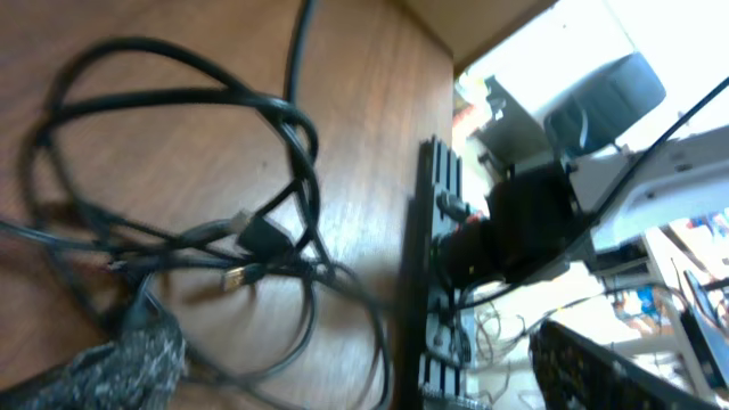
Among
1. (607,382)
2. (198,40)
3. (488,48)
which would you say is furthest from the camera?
(488,48)

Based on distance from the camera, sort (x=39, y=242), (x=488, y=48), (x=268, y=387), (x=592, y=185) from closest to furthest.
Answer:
(x=39, y=242), (x=268, y=387), (x=592, y=185), (x=488, y=48)

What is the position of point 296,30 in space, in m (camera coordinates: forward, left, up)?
(0.439, 0.082, 0.209)

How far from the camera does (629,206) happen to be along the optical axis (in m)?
0.268

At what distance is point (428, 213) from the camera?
0.425 metres

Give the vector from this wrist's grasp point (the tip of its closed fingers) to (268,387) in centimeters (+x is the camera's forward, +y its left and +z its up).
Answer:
(15.1, 6.4, -8.8)

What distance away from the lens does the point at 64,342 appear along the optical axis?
19.0 cm

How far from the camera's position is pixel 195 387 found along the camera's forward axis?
219 millimetres

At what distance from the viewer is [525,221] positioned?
0.297m

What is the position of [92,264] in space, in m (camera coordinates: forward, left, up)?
(0.212, 0.158, -0.034)

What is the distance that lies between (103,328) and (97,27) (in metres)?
0.222

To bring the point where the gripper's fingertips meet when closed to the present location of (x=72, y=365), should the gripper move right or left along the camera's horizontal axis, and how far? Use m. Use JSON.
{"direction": "left", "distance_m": 0.051}

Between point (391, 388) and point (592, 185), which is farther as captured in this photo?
point (391, 388)

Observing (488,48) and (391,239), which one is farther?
(488,48)

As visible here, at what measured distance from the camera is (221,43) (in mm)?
351

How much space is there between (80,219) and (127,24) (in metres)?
0.172

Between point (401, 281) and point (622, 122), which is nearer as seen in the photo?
point (401, 281)

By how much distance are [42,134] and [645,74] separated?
2896 millimetres

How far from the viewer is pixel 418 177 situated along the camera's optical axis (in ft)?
1.575

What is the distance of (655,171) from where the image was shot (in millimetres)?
259

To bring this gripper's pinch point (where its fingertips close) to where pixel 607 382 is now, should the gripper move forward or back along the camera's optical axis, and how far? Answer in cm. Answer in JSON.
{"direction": "back", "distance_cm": 2.6}

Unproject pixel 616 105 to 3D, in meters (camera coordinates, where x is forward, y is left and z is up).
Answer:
(2.288, -1.569, 0.627)

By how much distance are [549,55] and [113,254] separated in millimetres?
2812

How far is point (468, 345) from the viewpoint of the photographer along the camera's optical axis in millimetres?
356

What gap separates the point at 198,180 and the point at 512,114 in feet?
8.757

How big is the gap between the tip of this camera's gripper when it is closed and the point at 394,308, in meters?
0.268

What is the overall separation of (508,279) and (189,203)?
0.882 ft
